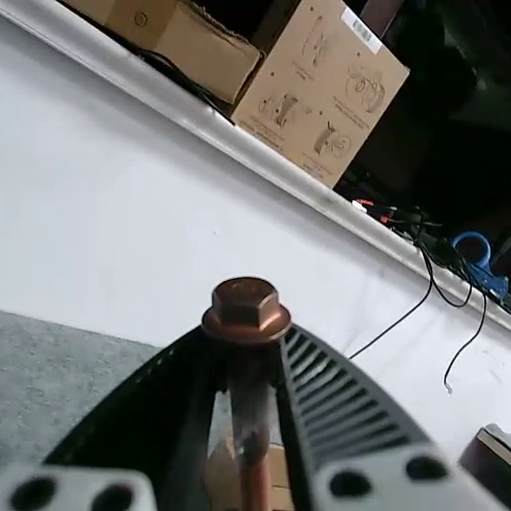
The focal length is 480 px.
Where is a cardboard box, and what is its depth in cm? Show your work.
Pixel: (328, 79)
Edge pixels: (252, 39), (377, 122)
Apparent size = √((377 − 252)² + (122 − 39)²) = 150 px
True size ≈ 18.9 cm
Distance = focal length × true size / apparent size = 480 × 18.9 / 150 = 60.5 cm
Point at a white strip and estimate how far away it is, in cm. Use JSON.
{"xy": [44, 18], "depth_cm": 34.9}
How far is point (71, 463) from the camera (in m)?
0.083
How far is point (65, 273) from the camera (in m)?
0.466
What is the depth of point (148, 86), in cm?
40.2
